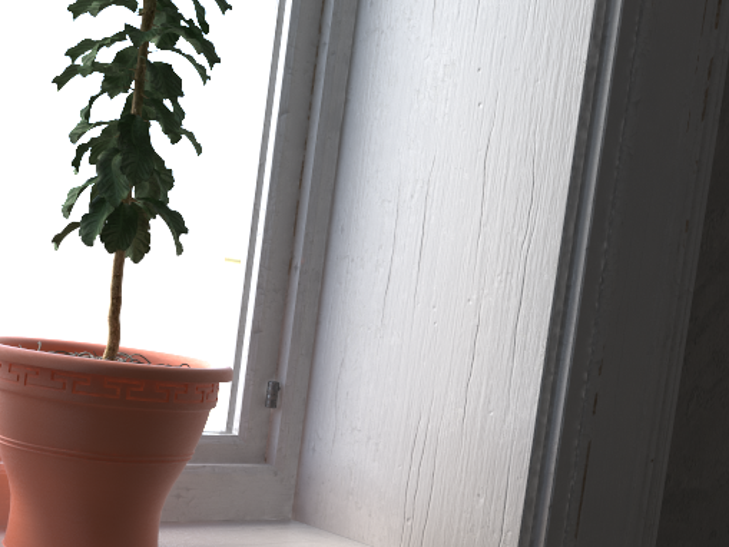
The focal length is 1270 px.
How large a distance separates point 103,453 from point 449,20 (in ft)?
2.18

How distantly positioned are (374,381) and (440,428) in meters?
0.12

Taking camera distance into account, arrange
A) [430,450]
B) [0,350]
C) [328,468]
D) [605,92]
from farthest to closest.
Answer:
[328,468] > [430,450] > [605,92] > [0,350]

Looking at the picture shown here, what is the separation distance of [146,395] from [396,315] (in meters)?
0.42

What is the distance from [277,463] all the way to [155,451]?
409 millimetres

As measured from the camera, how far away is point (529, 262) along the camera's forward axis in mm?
1388

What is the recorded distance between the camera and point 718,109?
148cm

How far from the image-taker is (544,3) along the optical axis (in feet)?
4.64

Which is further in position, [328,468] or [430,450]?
[328,468]

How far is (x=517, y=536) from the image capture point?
4.45 ft

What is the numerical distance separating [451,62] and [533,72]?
0.41 feet

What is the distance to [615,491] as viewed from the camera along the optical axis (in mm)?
1421

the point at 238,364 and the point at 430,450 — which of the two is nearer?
the point at 430,450

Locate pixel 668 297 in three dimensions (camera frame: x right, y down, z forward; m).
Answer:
(0.34, 0.03, 1.46)

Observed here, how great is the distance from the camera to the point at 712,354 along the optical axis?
5.21ft

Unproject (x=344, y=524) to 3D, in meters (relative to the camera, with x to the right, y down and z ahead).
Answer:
(-0.02, 0.31, 1.55)

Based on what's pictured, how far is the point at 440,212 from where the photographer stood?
1491 millimetres

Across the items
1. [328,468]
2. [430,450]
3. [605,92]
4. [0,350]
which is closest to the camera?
[0,350]

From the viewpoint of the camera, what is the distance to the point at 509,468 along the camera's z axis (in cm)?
137

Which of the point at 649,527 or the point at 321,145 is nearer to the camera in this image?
the point at 649,527

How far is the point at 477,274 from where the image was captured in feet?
4.72

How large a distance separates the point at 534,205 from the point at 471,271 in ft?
0.36

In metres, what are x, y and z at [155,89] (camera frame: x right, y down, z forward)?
(-0.20, -0.18, 1.24)
